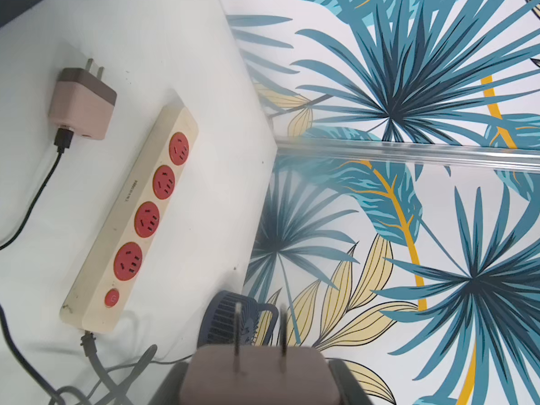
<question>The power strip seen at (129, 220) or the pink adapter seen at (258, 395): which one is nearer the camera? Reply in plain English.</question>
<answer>The pink adapter, I think.</answer>
